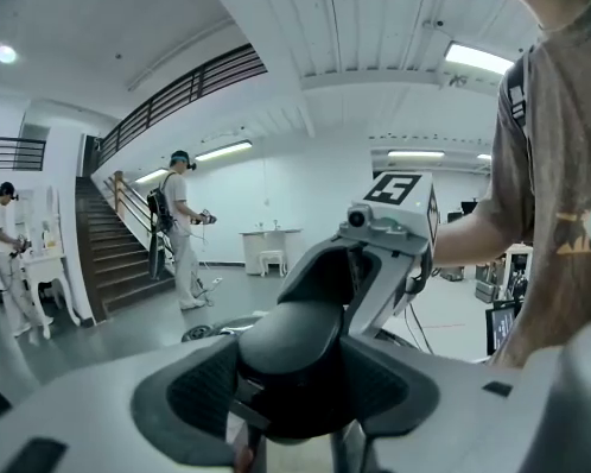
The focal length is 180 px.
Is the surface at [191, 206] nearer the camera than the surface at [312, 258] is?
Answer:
no
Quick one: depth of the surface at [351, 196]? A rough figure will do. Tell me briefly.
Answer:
Depth: 3.0 m.
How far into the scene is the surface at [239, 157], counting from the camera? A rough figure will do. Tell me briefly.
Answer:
Maybe 3.4 m.
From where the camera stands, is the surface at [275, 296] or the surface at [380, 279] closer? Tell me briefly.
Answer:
The surface at [380, 279] is in front.
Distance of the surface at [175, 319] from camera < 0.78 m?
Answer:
no
